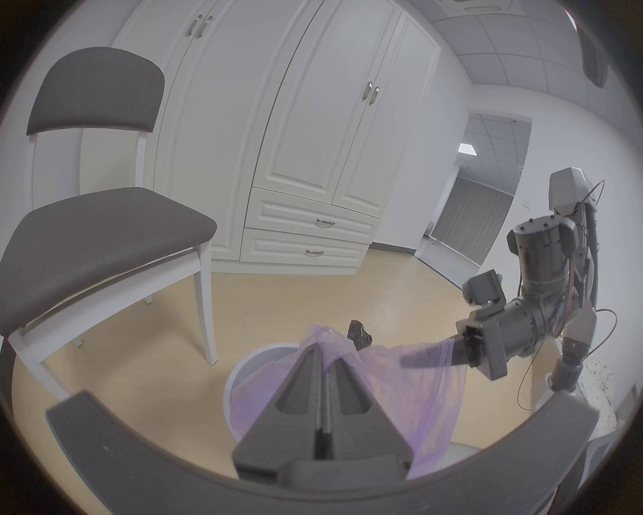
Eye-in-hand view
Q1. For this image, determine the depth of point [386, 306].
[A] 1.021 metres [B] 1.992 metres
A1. A

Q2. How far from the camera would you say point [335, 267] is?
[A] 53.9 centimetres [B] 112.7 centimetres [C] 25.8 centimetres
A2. B

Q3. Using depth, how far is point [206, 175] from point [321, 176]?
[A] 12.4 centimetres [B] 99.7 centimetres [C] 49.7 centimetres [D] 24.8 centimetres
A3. C

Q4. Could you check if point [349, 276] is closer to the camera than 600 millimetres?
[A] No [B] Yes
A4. A

